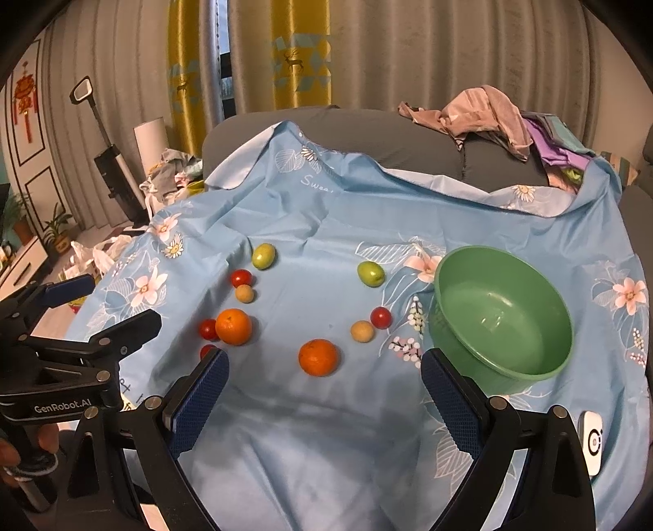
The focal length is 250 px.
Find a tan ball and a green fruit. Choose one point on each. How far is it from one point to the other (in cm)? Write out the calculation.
Tan ball: at (362, 331), depth ≈ 29.0 cm
Green fruit: at (370, 274), depth ≈ 35.5 cm
Gap across the image ≈ 7.2 cm
Depth gap = 35.5 − 29.0 = 6.5 cm
Straight-line distance = √(gap across the image² + depth gap²) = √(7.2² + 6.5²) = 9.7 cm
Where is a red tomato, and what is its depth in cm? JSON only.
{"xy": [380, 317], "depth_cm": 30.0}
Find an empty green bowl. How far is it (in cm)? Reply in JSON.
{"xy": [504, 315], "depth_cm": 30.3}
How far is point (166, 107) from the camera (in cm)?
87.8
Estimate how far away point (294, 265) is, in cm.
40.7
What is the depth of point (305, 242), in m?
0.404
